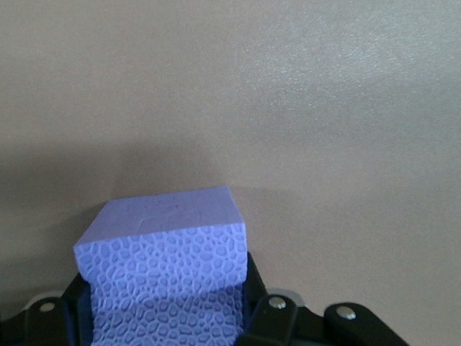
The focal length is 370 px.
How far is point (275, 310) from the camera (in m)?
0.11
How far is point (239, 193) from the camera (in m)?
0.18
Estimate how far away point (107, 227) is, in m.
0.14
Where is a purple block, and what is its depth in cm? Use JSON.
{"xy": [168, 251], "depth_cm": 12.3}
